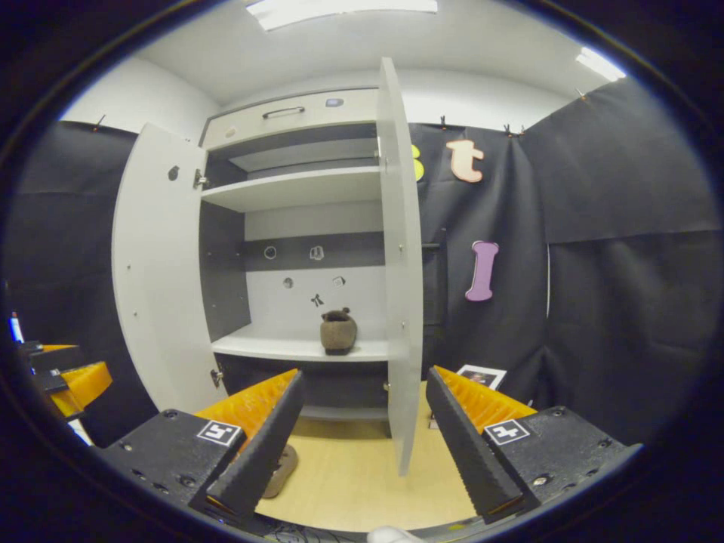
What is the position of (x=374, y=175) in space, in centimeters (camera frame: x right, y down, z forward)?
(2.9, -24.6, 50.6)

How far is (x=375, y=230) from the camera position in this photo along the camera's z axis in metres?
0.78

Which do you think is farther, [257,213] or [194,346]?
[257,213]

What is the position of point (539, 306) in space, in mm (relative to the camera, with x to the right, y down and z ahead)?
(880, 193, 948)

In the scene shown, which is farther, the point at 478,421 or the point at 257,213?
the point at 257,213

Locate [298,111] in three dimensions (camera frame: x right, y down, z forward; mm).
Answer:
(-159, -462, 468)

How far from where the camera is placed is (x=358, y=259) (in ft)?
2.58

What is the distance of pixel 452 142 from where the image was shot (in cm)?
97.5

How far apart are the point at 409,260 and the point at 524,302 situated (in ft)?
3.44

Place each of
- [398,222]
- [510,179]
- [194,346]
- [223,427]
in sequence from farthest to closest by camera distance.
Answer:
[510,179] > [194,346] > [398,222] > [223,427]

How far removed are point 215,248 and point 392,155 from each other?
56.9 centimetres

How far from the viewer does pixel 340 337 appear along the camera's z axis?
1.688ft

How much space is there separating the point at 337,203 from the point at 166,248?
0.56 meters

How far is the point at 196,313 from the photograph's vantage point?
1.595ft

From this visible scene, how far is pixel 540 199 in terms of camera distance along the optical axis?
92.2 centimetres

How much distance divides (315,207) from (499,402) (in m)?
0.80

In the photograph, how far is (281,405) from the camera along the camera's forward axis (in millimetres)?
100

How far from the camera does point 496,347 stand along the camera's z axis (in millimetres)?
990

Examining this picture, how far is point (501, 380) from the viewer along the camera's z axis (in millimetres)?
633

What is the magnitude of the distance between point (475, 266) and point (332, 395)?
32.55 inches

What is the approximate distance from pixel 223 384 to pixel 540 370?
144.9 cm

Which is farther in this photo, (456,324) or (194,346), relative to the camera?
(456,324)

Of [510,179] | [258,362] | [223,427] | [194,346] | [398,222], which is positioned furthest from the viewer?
[510,179]
